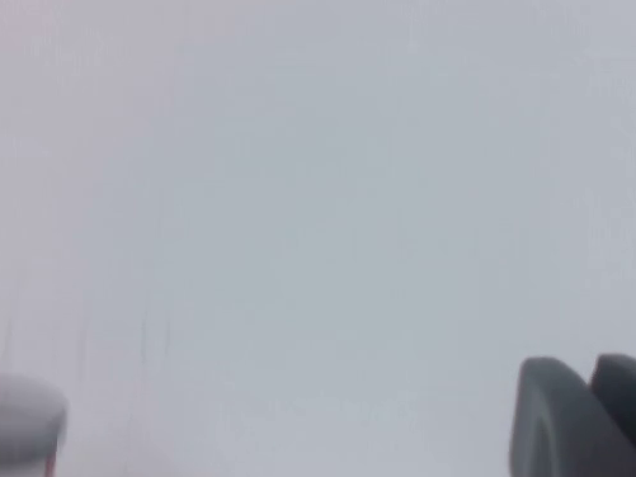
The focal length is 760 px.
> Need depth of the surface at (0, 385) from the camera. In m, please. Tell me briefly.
Looking through the camera, the surface at (0, 385) is about 0.581 metres away.
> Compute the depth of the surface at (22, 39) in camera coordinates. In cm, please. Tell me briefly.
The distance from the camera to the surface at (22, 39) is 54.4 centimetres.
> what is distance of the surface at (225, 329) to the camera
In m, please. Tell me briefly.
In this image, the depth of the surface at (225, 329) is roughly 0.579 metres.
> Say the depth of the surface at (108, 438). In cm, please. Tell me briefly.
From the lens, the surface at (108, 438) is about 58.9 centimetres away.
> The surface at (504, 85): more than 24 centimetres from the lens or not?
yep
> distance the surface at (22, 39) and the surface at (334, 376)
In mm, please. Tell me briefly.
Between the surface at (22, 39) and the surface at (334, 376), the distance is 336 millimetres.
